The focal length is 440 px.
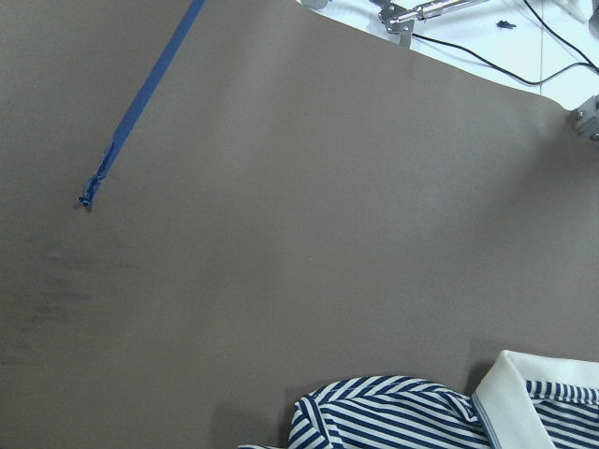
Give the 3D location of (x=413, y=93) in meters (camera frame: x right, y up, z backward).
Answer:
(0.102, 0.121, -0.391)

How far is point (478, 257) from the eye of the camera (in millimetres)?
337

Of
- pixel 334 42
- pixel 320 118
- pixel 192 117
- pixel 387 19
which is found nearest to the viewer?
pixel 192 117

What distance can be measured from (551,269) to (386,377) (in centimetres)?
17.0

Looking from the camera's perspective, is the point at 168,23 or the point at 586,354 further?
the point at 168,23

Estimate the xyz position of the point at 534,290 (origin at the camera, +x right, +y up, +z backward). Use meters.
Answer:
(0.181, -0.049, -0.336)

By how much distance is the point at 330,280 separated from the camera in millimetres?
305

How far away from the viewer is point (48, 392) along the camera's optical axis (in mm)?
243

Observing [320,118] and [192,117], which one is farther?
[320,118]

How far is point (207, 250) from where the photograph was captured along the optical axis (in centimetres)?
29.5

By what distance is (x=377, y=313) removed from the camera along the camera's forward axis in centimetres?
30.2

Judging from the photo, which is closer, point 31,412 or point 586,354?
point 31,412

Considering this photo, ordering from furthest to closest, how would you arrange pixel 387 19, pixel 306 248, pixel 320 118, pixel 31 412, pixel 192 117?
pixel 387 19
pixel 320 118
pixel 192 117
pixel 306 248
pixel 31 412

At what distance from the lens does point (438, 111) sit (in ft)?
1.275

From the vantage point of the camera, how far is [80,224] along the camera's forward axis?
284mm

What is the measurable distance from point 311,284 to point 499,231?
0.540ft

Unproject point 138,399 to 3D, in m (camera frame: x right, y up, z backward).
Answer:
(-0.094, -0.100, -0.251)

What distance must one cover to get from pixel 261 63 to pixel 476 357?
286mm

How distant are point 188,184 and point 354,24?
1.229 feet

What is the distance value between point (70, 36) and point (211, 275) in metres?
0.225

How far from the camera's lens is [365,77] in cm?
38.7

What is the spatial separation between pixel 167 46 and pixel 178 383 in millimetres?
262

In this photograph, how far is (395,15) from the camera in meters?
0.555
